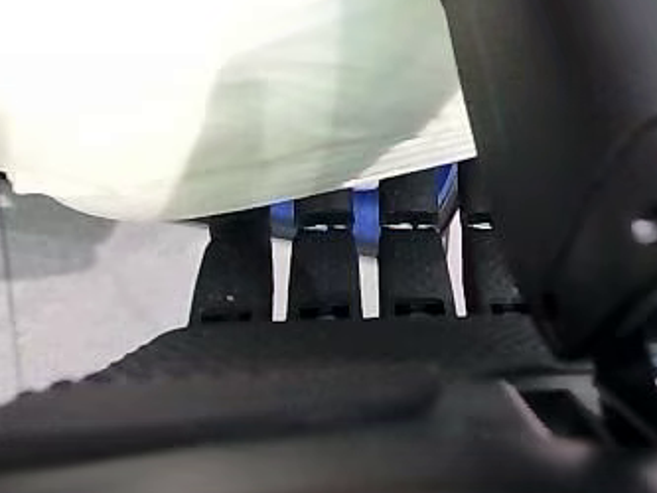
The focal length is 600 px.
is the camera less than 3.7 inches away from the surface at x=54, y=87
Yes or no?
Answer: no
How far is the surface at x=206, y=2 from me, looking through this camera?
Answer: 4.2 inches
Is the surface at x=12, y=14 less than 6 inches from the camera? Yes or no?
Answer: yes
Find the distance between the surface at x=145, y=28 and the camera.
Answer: 4.3 inches
